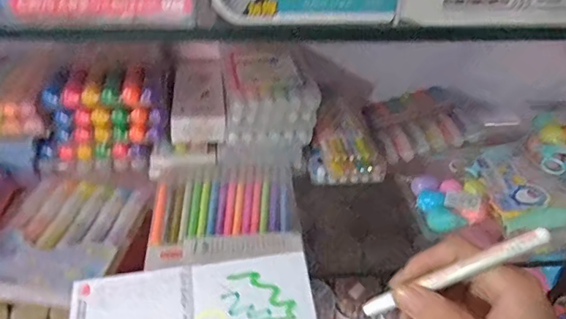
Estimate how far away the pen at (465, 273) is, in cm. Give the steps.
Opposite edges: (363, 312), (549, 232)
Physical size across the view: about 11.5 cm
Size in pixels = sqrt((549 - 363)^2 + (312 - 232)^2) = 202 px
Focal length: about 470 px
Depth = focal length * physical size / size in pixels = 470 * 11.5 / 202 = 26.8 cm
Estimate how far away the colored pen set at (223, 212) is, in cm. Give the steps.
Opposite edges: (150, 224), (297, 208)
Physical size across the view: about 15.0 cm
Size in pixels = sqrt((297 - 150)^2 + (224 - 208)^2) = 148 px
Depth = focal length * physical size / size in pixels = 470 * 15.0 / 148 = 47.6 cm
